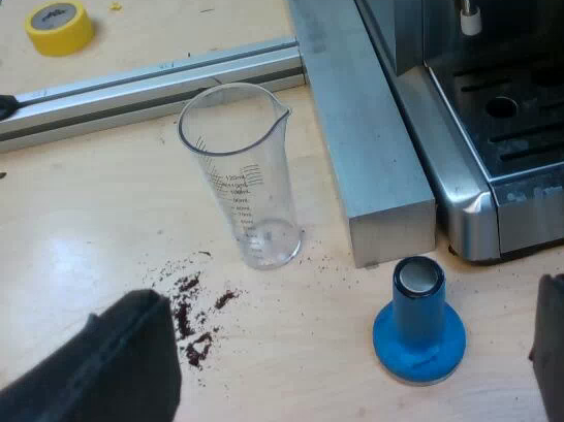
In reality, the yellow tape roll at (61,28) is 0.055 m wide.
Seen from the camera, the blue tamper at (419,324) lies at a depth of 0.313 m.
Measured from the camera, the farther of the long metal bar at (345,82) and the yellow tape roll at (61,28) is the yellow tape roll.
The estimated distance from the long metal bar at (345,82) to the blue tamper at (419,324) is 0.187 m.
